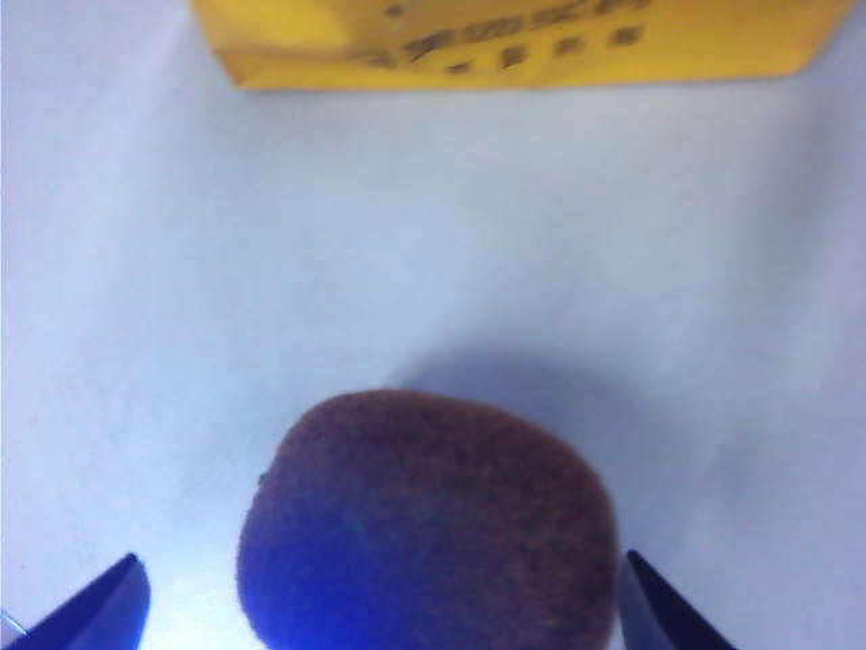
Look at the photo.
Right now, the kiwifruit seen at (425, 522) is 0.9 centimetres from the gripper tips.
